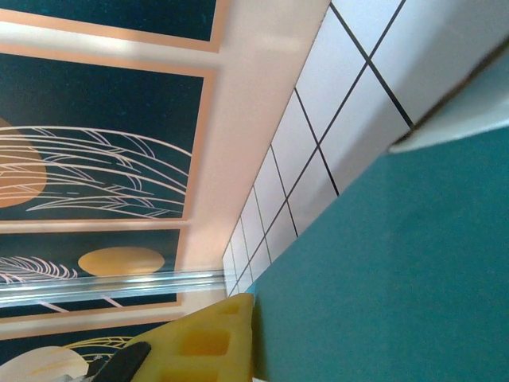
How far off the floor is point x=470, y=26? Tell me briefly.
Its height is 0.000 metres.
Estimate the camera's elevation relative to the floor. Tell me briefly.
The camera is at 0.170 metres.
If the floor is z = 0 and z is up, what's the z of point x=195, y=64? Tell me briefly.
Its height is 0.122 metres.
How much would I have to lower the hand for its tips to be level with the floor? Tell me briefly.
The tips are 0.139 metres up.
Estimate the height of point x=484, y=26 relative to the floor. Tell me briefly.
Its height is 0.000 metres.
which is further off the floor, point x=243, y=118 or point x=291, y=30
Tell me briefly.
It's point x=243, y=118.
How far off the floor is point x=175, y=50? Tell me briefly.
It's 0.144 metres up.
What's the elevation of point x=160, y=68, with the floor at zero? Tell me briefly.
It's 0.159 metres up.
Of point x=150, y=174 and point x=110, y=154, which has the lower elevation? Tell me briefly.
Point x=150, y=174 is lower.
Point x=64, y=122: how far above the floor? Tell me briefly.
It's 0.266 metres up.
